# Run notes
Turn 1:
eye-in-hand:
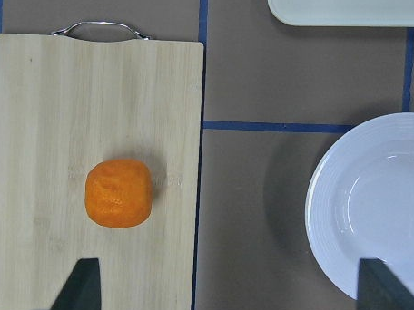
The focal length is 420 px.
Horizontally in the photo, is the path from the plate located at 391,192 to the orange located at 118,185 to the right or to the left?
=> left
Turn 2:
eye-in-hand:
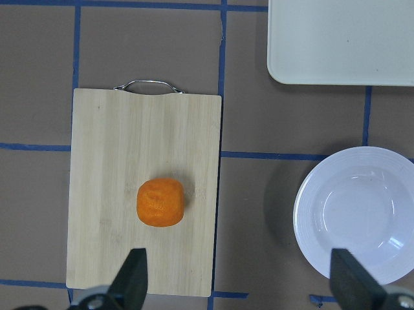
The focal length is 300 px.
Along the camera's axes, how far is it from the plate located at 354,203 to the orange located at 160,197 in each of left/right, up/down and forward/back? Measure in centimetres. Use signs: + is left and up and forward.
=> [+31.0, +1.9, -5.8]
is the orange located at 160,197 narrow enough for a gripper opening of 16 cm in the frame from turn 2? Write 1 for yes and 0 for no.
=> 1
